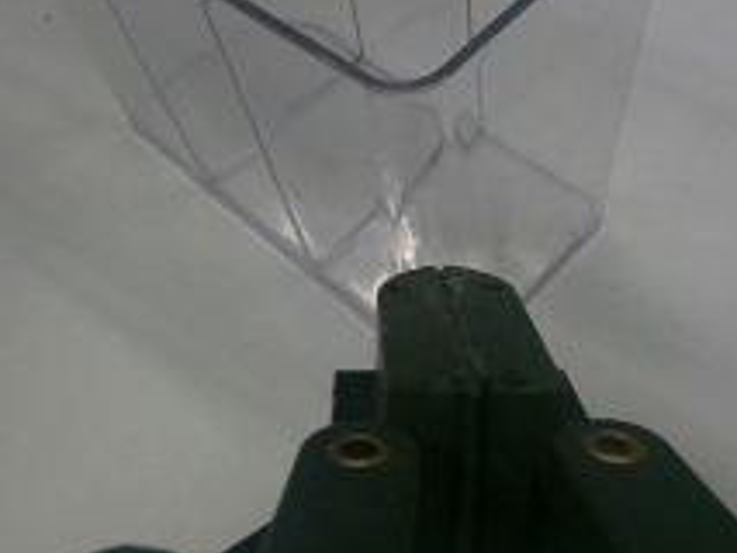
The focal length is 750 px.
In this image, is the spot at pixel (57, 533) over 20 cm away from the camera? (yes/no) No
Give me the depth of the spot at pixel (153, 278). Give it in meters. 0.188 m
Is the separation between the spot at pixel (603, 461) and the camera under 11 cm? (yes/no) Yes
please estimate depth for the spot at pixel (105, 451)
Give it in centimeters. 16.6 cm
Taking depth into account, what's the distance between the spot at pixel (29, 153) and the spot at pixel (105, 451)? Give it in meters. 0.099 m
